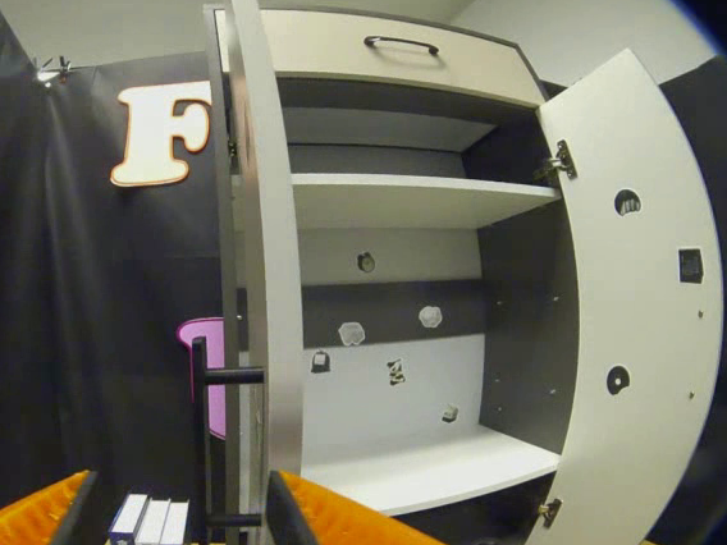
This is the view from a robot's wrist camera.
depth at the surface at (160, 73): 33.7 inches
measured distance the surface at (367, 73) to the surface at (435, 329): 20.8 inches
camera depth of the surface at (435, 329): 31.6 inches
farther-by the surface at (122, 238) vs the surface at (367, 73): 10.1 inches
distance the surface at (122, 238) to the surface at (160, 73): 20.7 inches
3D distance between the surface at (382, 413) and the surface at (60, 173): 36.1 inches
